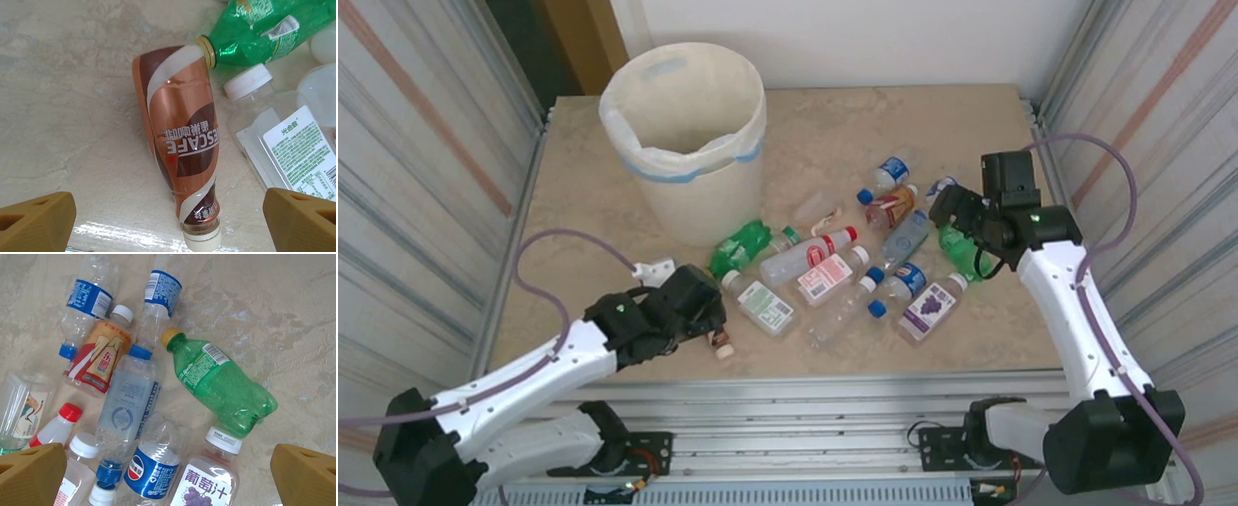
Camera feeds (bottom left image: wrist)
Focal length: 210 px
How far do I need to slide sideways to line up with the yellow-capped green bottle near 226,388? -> Just about 6.0 cm to the right.
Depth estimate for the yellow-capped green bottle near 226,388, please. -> The yellow-capped green bottle near 226,388 sits about 21.5 cm away.
